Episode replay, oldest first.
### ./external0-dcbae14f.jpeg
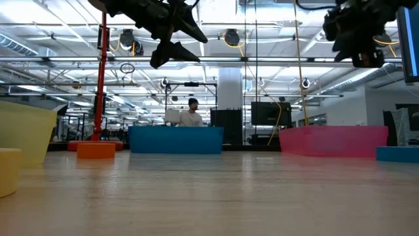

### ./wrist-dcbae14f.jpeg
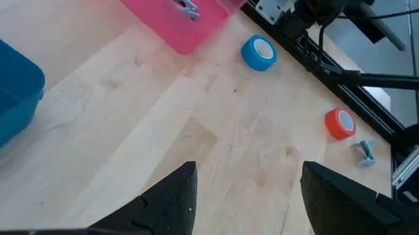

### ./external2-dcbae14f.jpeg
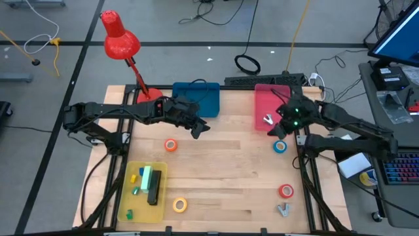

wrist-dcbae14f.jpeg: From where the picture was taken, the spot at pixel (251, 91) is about 442 millimetres away.
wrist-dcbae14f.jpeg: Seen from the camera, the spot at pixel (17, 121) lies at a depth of 234 millimetres.
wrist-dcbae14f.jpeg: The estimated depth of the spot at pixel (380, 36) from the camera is 763 millimetres.
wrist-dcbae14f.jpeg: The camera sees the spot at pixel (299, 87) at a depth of 512 millimetres.
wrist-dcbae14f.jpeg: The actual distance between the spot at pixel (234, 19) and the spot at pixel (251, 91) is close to 157 millimetres.
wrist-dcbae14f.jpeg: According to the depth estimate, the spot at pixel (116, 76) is 338 millimetres from the camera.
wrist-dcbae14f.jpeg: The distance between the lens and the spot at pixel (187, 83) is 386 millimetres.
